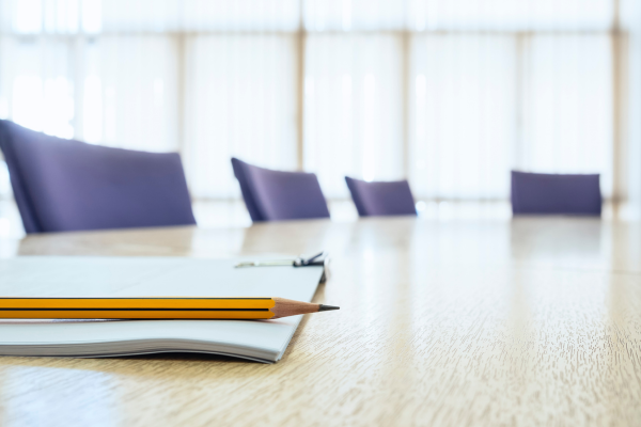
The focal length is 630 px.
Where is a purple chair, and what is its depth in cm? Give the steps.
Pixel: (279, 193)
Opposite edges: (234, 174), (328, 209)
Apparent size = √((328 − 234)² + (209 − 174)²) = 100 px
Actual size ≈ 40.0 cm
Distance = focal length × actual size ÷ apparent size = 630 × 40.0 ÷ 100 = 252.0 cm
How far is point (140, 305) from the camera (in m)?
0.696
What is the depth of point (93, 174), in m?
1.689
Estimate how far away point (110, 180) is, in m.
1.738
